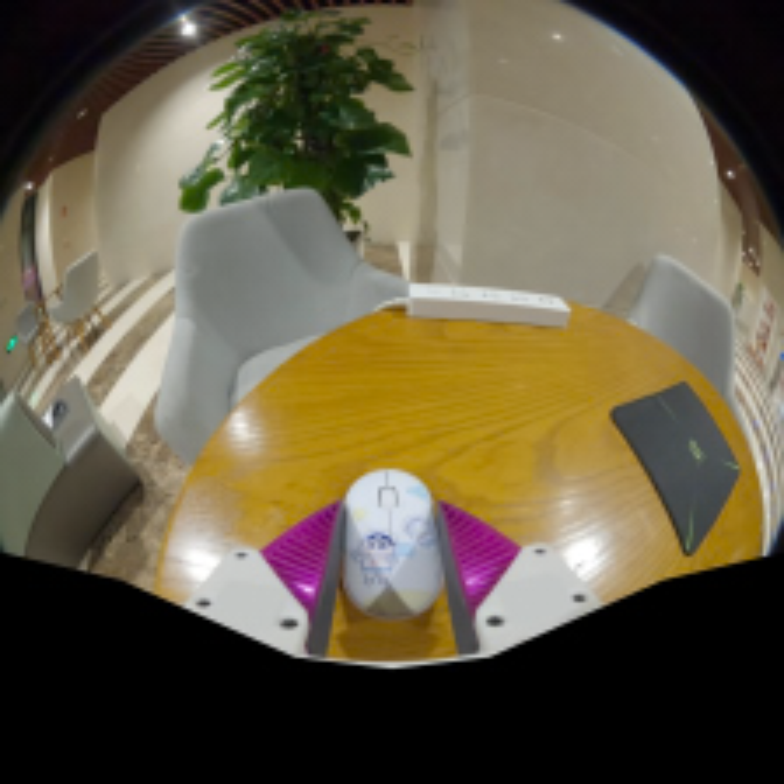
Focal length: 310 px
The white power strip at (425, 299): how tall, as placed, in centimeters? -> ~2.9 cm
